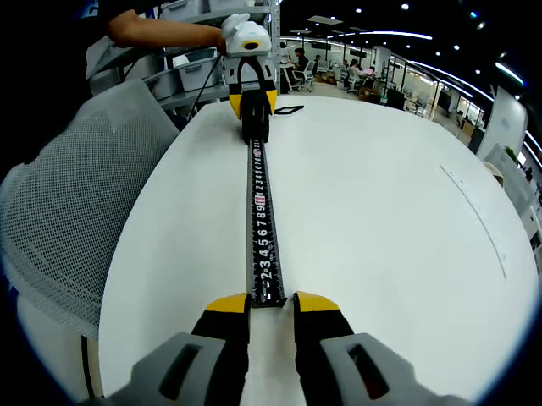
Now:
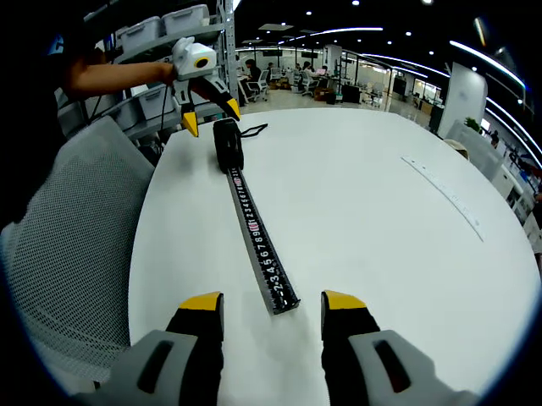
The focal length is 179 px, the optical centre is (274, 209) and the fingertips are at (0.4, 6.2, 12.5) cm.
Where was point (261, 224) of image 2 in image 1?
[269, 199]
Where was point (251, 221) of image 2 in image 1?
[258, 193]
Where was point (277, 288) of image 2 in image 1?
[264, 276]
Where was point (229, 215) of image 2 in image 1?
[238, 185]
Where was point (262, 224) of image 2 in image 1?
[270, 199]
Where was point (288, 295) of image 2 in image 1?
[275, 289]
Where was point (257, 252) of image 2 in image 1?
[254, 228]
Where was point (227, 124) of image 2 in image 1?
[257, 95]
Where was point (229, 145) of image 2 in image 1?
[253, 114]
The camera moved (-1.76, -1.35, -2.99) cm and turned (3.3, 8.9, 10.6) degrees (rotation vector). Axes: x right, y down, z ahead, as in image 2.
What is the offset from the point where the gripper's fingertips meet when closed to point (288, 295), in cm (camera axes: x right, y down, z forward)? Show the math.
Same point in image 1: (275, 289)
Lens distortion: small
Corrected for the turn = (275, 289) rotated by (-3.3, -8.9, -10.6) degrees = (263, 303)
Shift in x = 263 - 288 = -25 px
Pixels from centre = 263 - 274 = -11 px
Depth = (focal length * move right - pixels from centre * move ahead) / shift = (179 * (-1.76) - (-11) * (-2.99)) / (-25) = (-315.04 - 32.89) / (-25) = -347.93 / (-25) = 13.9 cm
Right of the camera: about 1.2 cm
Down from the camera: about 7.4 cm
From the fingertips = (right, down, depth) - fingertips = (1.2, 7.4, 13.9) - (0.4, 6.2, 12.5) = (0.8, 1.2, 1.4) cm
Is that point where the fingertips would close? maybe
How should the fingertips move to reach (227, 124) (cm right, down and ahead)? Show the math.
Same point in image 1: (257, 95)
Lens distortion: large, but it mostly cancels out here
Corrected for the turn = (257, 95) rotated by (-3.3, -8.9, -10.6) degrees = (209, 113)
Shift in x = 209 - 227 = -18 px
Pixels from centre = 209 - 274 = -65 px
Depth = (focal length * move right - pixels from centre * move ahead) / shift = (179 * (-1.76) - (-65) * (-2.99)) / (-18) = (-315.04 - 194.35) / (-18) = -509.39 / (-18) = 28.3 cm
Right of the camera: about -8.3 cm
Down from the camera: about -14.9 cm
From the fingertips = (right, down, depth) - fingertips = (-8.3, -14.9, 28.3) - (0.4, 6.2, 12.5) = (-8.7, -21.1, 15.8) cm
Is that point where the fingertips would close? no
